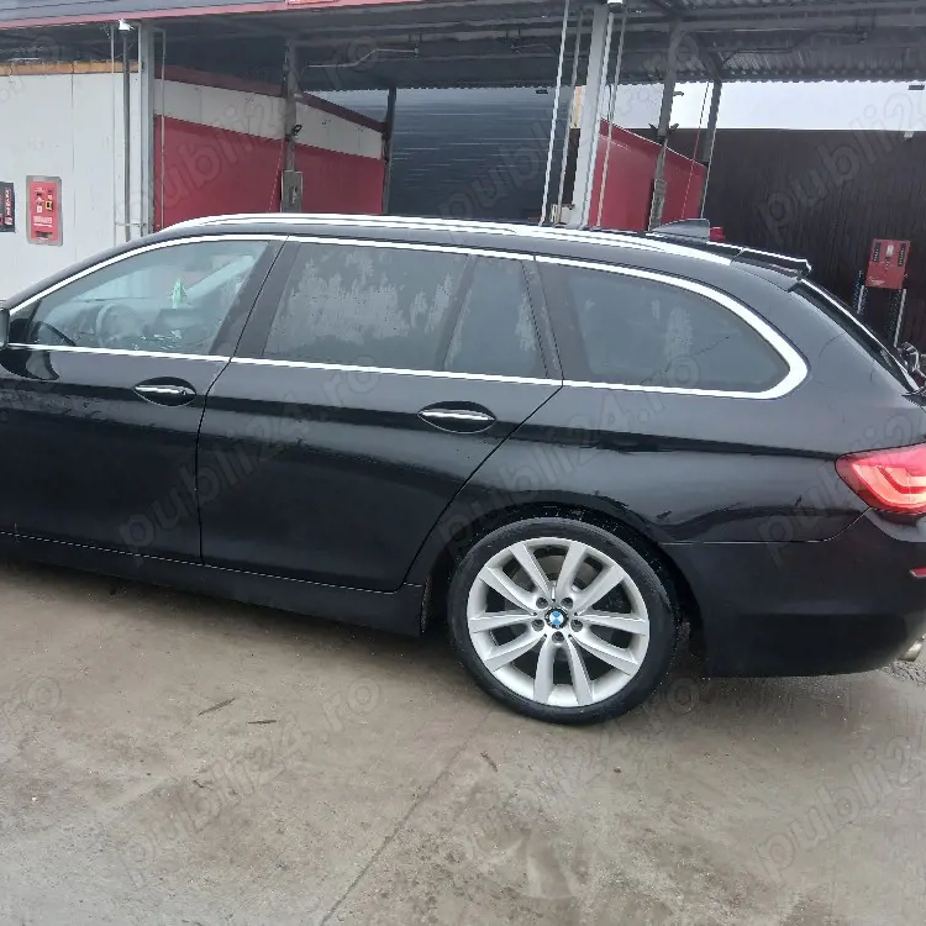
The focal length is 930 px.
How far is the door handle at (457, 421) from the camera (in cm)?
267.7
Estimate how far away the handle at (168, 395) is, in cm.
298.9
